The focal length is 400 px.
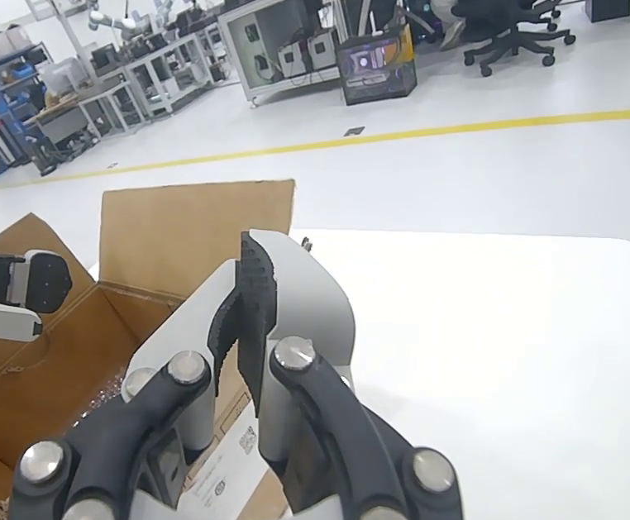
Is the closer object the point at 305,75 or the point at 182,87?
the point at 305,75

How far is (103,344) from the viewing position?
1.429 feet

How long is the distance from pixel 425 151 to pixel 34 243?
190.5 cm

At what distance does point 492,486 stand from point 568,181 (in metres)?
1.496

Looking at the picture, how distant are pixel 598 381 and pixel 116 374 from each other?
486mm

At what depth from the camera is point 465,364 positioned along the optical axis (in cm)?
38.8

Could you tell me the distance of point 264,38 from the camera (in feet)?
11.521

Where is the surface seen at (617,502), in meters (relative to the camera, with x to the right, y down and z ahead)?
(0.200, 0.160, 0.276)

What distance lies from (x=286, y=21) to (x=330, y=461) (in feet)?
12.935

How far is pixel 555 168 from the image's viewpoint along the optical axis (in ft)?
5.259

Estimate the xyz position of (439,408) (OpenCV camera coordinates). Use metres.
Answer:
(0.106, 0.130, 0.362)

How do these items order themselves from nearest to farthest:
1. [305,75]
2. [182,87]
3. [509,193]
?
[509,193] → [305,75] → [182,87]

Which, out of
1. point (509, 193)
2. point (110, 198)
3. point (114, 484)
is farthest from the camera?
point (509, 193)

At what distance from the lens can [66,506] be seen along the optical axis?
0.055 metres

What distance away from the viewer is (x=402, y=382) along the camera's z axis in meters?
0.392

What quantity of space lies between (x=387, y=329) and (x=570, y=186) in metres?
1.353

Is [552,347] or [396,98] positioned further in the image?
[396,98]

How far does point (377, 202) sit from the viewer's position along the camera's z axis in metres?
1.754

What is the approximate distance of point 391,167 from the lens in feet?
6.529

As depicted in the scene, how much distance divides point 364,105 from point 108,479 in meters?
2.987

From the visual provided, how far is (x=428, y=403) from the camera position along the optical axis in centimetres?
36.9

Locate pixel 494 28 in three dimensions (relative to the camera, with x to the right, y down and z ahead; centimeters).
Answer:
(113.2, -146.8, 265.1)

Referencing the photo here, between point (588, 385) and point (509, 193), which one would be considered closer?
point (588, 385)
